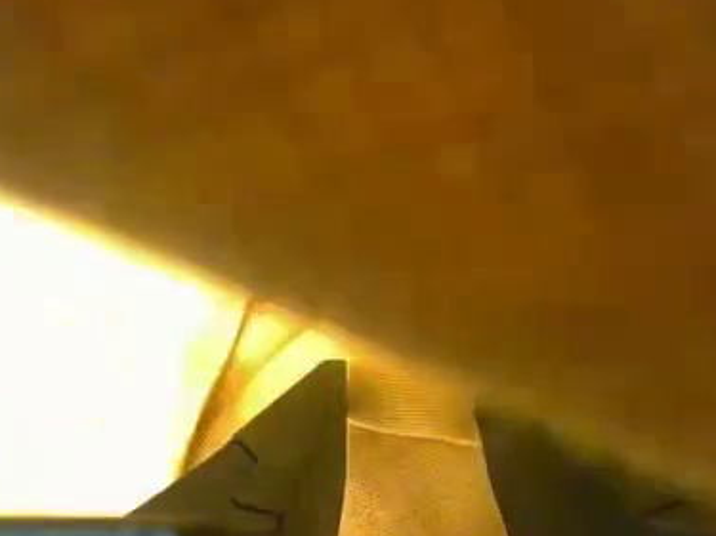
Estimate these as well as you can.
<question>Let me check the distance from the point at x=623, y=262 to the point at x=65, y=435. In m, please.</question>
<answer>My estimate is 0.109 m.</answer>
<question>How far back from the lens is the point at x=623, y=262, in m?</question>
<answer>The camera is 0.117 m from the point at x=623, y=262.</answer>
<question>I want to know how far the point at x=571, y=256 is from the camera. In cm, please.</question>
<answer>It's about 11.8 cm away.</answer>
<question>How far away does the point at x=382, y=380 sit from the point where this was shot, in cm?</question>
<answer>11.3 cm, roughly.</answer>
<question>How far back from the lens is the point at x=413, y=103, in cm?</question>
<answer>I'd estimate 12.7 cm.</answer>
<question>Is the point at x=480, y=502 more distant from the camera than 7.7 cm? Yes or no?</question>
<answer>Yes.</answer>
